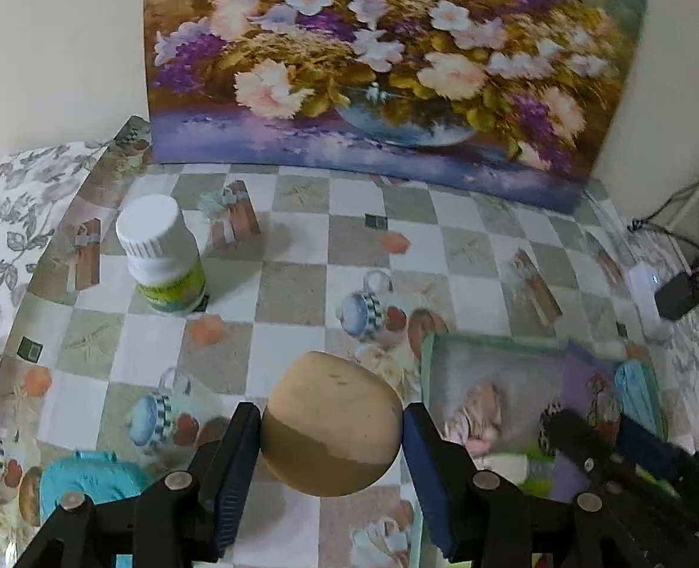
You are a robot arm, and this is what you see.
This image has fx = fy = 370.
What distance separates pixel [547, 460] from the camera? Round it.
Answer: 8 inches
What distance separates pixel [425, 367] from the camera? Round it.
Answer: 11 inches
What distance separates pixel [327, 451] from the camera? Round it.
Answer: 4 inches
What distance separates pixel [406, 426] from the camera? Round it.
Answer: 4 inches
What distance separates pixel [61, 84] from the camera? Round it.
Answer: 14 inches
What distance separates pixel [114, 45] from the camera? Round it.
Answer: 14 inches
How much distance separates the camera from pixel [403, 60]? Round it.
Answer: 14 inches
